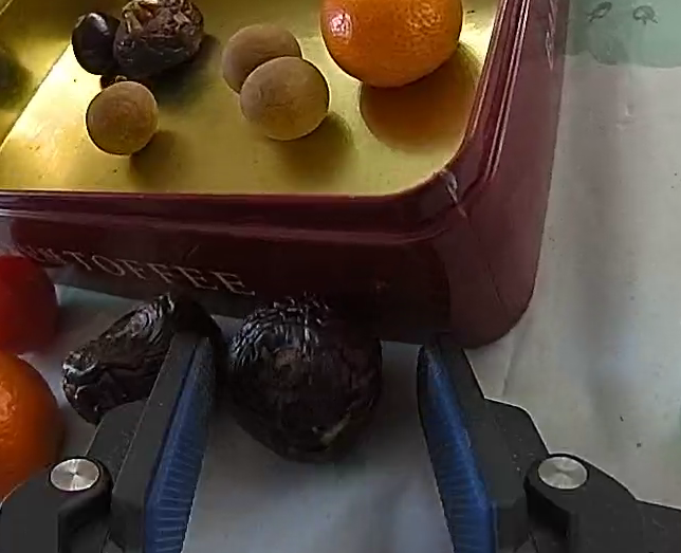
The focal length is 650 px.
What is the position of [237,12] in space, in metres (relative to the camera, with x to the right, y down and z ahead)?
(-0.041, -0.104, 0.241)

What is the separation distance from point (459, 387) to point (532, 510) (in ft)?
0.085

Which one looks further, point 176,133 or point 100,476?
point 176,133

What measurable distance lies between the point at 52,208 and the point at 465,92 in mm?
112

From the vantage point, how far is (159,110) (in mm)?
226

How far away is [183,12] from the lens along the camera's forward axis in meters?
0.228

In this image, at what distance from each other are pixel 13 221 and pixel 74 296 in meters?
0.043

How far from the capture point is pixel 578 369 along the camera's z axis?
0.398 ft

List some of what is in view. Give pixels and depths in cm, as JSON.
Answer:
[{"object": "red toffee tin", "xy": [209, 254], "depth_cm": 13.1}, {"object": "tomato", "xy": [12, 302], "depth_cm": 17.1}]

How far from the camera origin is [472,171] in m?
0.101

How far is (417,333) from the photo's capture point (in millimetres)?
136

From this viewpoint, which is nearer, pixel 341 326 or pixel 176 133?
pixel 341 326

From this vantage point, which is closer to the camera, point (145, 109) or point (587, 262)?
point (587, 262)

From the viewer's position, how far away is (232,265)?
0.133m

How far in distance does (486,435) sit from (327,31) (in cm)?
12.9

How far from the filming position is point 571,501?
73 millimetres

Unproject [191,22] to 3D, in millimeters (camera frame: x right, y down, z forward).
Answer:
(-56, -95, 228)

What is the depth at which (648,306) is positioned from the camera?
12.0 centimetres
